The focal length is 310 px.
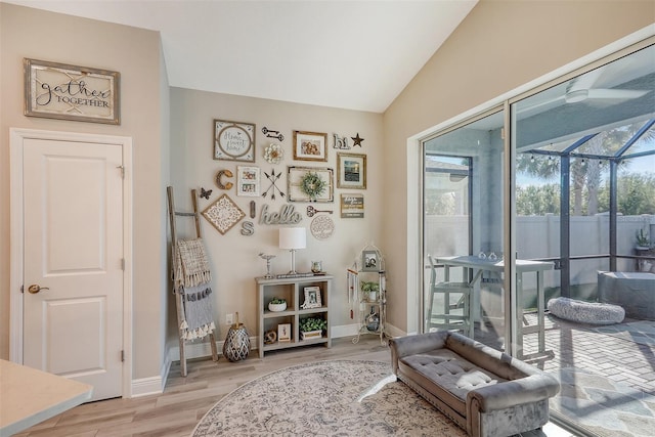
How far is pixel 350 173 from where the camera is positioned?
13.1 ft

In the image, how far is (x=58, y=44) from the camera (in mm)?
2434

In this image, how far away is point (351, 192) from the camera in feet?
13.1

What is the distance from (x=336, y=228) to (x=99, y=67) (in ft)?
9.05

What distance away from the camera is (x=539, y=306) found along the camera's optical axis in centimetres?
238

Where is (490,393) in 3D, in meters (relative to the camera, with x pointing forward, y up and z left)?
(1.82, -1.02, -0.95)

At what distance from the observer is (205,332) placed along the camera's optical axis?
3096mm

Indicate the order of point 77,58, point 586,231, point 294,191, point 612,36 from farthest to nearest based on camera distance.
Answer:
point 294,191, point 77,58, point 586,231, point 612,36

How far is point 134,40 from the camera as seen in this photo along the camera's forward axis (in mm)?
2615

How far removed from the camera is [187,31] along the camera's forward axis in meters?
2.71

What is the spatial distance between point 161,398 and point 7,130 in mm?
2371

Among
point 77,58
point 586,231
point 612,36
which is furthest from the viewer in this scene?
point 77,58

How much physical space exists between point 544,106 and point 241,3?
2487mm

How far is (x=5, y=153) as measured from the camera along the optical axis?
2.31 meters

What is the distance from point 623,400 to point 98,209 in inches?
153

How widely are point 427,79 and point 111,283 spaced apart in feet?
11.6

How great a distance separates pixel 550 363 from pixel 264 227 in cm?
288

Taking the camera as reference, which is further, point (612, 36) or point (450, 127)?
point (450, 127)

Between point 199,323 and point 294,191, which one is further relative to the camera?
point 294,191

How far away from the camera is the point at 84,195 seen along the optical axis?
250cm

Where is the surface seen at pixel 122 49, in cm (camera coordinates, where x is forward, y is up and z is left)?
(258, 139, 169)

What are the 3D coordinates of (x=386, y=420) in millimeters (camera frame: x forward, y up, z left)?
(2211, -1426, -416)

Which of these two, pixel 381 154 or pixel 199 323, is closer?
pixel 199 323
